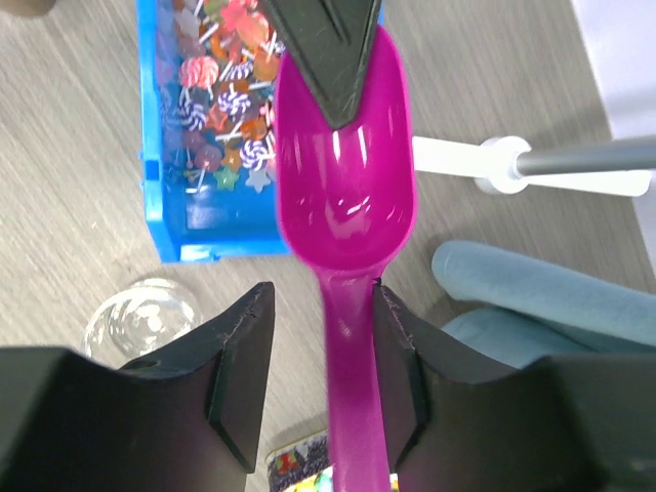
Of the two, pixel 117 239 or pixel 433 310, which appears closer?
pixel 117 239

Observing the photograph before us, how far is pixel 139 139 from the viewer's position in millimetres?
336

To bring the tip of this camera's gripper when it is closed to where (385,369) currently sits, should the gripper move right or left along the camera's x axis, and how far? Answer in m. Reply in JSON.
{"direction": "right", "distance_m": 0.019}

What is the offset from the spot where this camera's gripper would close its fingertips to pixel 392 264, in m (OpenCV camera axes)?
(0.066, 0.002, 0.260)

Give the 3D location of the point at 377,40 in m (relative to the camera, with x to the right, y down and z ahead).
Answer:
(0.021, -0.089, 0.173)

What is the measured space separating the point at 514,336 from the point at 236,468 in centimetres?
26.2

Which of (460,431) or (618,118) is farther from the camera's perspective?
(618,118)

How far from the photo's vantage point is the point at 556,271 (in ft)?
0.859

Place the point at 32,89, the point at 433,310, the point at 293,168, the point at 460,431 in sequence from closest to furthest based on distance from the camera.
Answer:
the point at 460,431 → the point at 293,168 → the point at 32,89 → the point at 433,310

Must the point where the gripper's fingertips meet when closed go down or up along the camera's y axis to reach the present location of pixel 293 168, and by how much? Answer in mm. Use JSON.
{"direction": "up", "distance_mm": 51}

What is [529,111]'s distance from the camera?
0.426 metres

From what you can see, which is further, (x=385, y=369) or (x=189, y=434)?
(x=385, y=369)

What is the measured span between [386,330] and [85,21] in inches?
14.00

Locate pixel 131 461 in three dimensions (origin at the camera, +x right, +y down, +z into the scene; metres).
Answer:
(-0.025, 0.027, 0.050)

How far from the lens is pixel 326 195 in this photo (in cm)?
17.7

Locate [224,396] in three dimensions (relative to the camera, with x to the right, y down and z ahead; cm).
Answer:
(-2.1, 3.0, 8.0)

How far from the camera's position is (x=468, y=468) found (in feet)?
0.187

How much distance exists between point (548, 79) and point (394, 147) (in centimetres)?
35.8

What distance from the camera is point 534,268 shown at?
0.276m

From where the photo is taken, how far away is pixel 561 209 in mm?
453

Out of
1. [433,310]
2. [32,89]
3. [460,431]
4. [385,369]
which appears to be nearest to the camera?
[460,431]

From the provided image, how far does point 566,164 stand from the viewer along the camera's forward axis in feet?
1.082

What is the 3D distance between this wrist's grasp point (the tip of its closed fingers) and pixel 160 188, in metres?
0.147

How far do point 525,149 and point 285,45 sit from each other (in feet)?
1.009

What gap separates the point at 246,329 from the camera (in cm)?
10.0

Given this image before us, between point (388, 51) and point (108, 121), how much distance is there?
262mm

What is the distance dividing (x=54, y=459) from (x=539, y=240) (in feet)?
1.611
